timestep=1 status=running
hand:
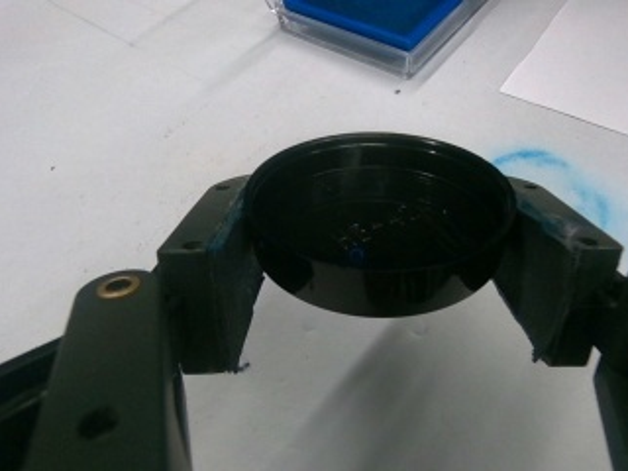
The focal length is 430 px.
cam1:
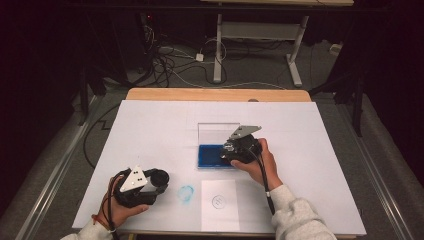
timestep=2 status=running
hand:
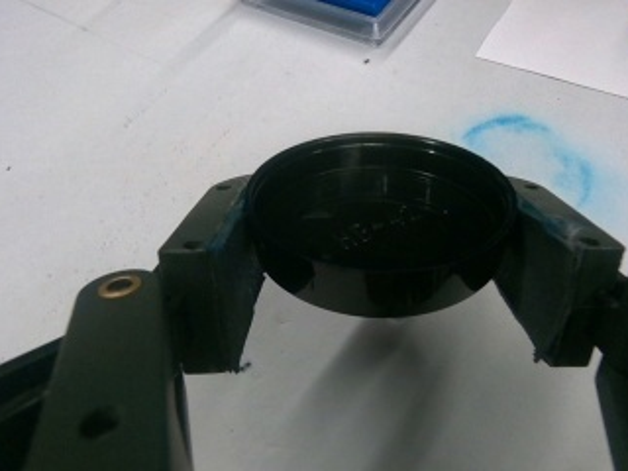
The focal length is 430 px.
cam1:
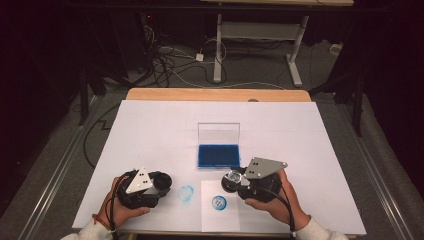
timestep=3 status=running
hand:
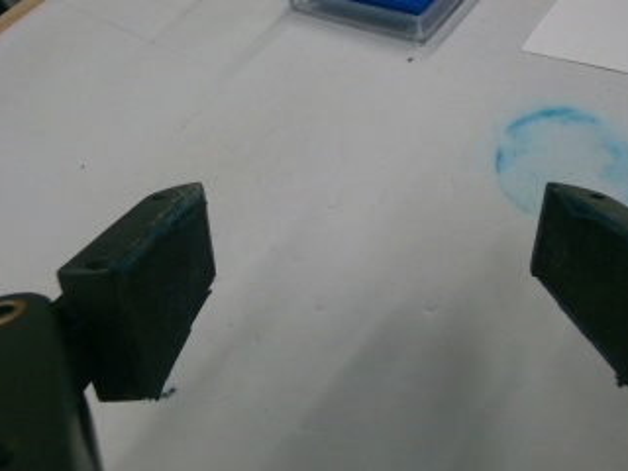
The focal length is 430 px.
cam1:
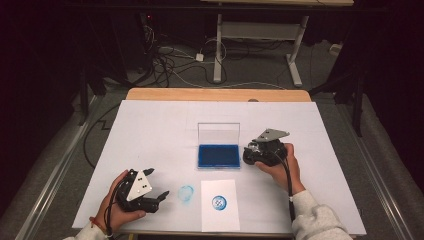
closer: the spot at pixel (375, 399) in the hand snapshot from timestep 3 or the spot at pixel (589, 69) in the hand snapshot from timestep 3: the spot at pixel (375, 399) in the hand snapshot from timestep 3
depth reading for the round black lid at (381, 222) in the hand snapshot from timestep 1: 105 mm
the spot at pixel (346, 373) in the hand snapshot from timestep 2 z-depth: 126 mm
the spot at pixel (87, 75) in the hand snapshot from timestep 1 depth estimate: 251 mm
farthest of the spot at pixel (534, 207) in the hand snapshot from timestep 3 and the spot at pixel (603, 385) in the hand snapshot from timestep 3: the spot at pixel (534, 207) in the hand snapshot from timestep 3
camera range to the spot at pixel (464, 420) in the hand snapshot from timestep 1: 120 mm
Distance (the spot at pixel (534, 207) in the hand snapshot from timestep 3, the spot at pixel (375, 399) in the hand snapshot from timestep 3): 80 mm
